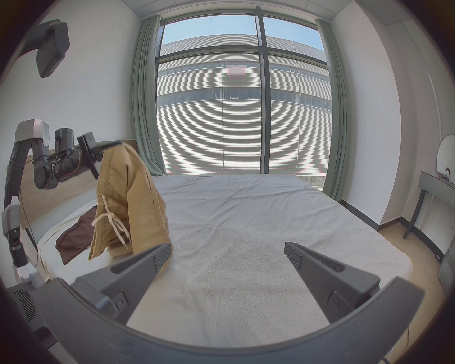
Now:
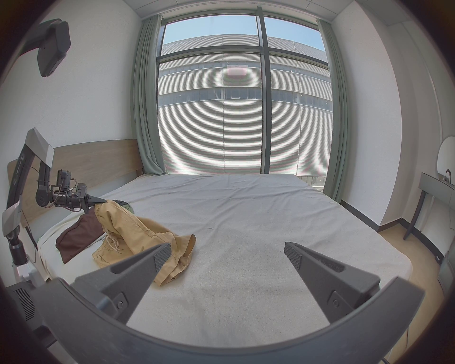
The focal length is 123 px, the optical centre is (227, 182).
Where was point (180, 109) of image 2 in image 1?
[180, 109]
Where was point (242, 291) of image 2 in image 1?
[242, 291]
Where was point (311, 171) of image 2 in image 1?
[310, 170]
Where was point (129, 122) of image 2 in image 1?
[129, 123]
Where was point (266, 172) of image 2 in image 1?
[266, 172]
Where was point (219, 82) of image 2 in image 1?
[218, 82]
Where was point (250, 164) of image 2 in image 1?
[249, 164]
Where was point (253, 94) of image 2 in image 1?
[252, 94]
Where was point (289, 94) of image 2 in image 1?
[288, 94]
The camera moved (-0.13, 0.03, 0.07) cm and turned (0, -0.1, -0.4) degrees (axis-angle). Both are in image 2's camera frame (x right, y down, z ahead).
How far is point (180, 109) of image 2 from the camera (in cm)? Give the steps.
Same point in image 1: (180, 109)
Lens distortion: too large to triangulate
Estimated depth ≈ 135.0 cm
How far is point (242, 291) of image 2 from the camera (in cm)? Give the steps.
Same point in image 1: (242, 291)
Lens distortion: too large to triangulate
Estimated depth ≈ 25.9 cm
